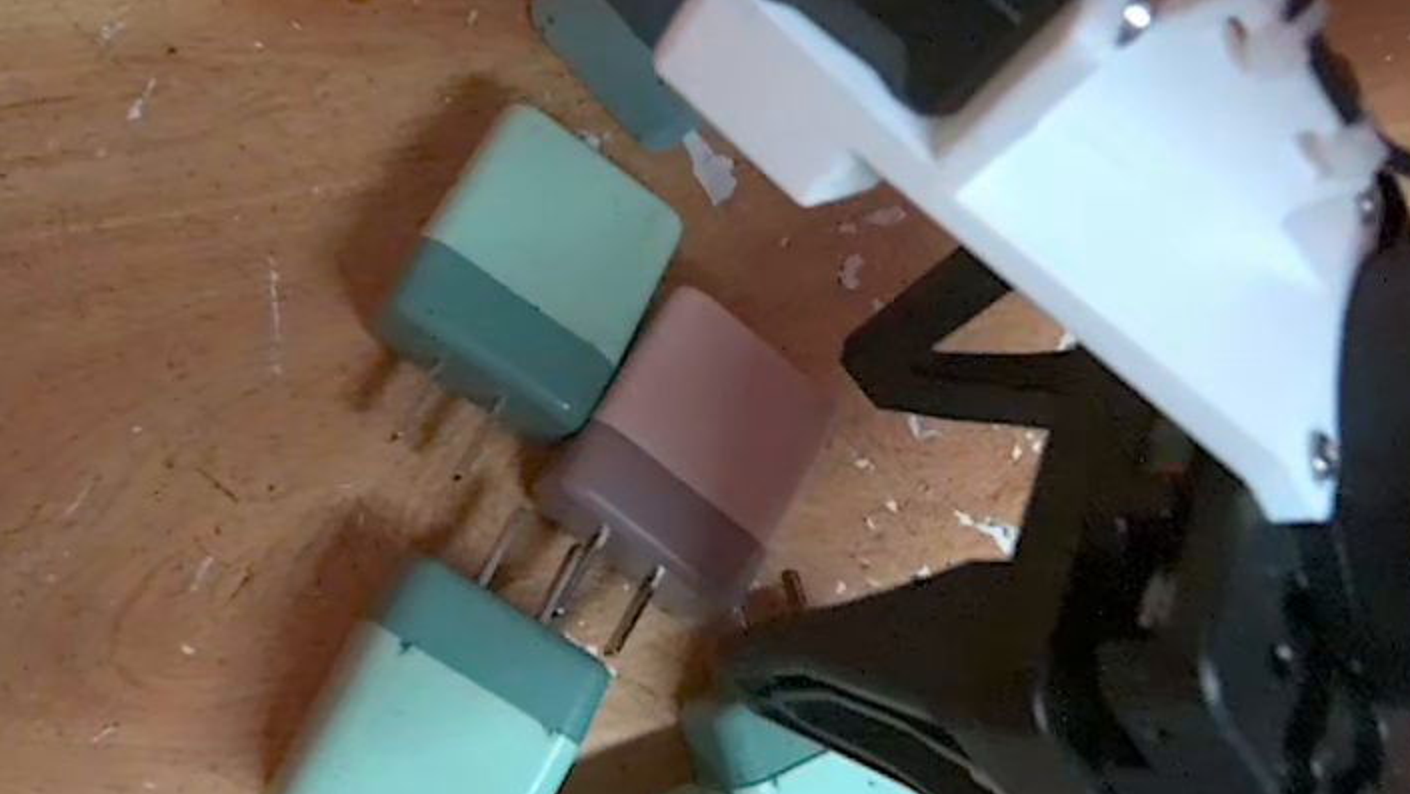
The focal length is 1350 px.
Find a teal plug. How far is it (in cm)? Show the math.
Location: (549, 243)
Edge pixels: (460, 395), (611, 162)
Span in the image = √((611 - 460)² + (395 - 162)²) = 278 px
Actual span ≈ 4.9 cm
Depth = focal length × actual span / span in the image = 1350 × 4.9 / 278 = 23.8 cm
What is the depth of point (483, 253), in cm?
23.7
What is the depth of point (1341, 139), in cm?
17.0
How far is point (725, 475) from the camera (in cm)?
24.6
